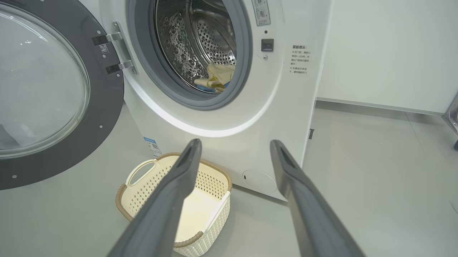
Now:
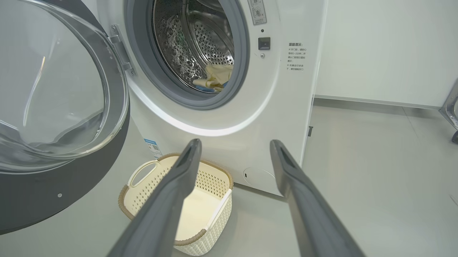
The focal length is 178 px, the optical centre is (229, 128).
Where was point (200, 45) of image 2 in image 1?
[202, 44]
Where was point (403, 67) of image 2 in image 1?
[407, 72]
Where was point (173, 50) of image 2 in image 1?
[175, 48]
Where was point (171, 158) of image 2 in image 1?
[170, 158]
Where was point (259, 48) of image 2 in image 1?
[262, 50]
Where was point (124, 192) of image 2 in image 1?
[122, 191]
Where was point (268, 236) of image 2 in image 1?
[266, 240]
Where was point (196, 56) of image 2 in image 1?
[198, 55]
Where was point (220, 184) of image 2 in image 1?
[219, 185]
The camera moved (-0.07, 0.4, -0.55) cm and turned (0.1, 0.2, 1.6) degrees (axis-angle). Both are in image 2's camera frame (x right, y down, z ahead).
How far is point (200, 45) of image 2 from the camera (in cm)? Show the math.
In image 1: (202, 44)
Lens distortion: small
With the camera's turn undone = (202, 44) rotated by (-0.1, -0.2, -1.6) degrees = (199, 45)
Disparity in x = 199 − 200 = -1 px, too small to triangulate
Depth ≈ 61.3 cm
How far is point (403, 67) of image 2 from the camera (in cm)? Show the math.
In image 1: (407, 72)
Lens distortion: too large to triangulate
Depth ≈ 68.6 cm
